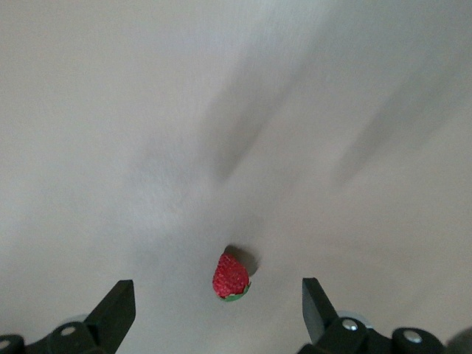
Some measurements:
fingertip-to-red strawberry displacement - right by 0.007 metres; down by 0.028 metres; forward by 0.053 metres
